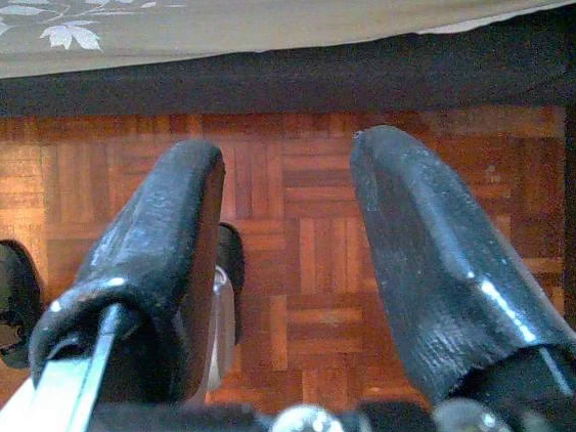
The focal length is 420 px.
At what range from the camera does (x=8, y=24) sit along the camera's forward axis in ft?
1.072

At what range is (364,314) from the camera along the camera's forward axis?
699mm

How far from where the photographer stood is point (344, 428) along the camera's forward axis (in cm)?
5.4

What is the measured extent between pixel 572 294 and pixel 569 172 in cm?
21.2

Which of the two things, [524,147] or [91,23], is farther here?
[524,147]

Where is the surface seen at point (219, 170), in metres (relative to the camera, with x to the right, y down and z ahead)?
(-0.014, -0.010, 0.085)

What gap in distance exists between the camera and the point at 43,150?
25.68 inches

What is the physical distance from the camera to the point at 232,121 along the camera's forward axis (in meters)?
0.667

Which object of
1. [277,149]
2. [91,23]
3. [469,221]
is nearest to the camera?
[469,221]

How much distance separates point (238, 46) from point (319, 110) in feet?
0.813

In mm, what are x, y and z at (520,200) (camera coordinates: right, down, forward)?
(398, -28, 702)

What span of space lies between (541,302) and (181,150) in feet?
0.222

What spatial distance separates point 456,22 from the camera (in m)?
0.363

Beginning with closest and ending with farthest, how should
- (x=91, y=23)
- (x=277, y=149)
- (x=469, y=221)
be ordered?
(x=469, y=221), (x=91, y=23), (x=277, y=149)

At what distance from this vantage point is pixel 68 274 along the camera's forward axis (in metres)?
0.658

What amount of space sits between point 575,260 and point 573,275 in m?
0.029

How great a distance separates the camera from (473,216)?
63 millimetres

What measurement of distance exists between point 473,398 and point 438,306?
0.055 feet

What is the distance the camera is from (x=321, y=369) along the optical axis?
70.1 cm

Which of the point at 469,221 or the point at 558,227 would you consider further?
the point at 558,227

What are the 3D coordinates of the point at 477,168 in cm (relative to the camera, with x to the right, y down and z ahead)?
(32.0, -8.1, 69.4)

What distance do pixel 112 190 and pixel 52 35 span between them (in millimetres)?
335

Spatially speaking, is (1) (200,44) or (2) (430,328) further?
(1) (200,44)
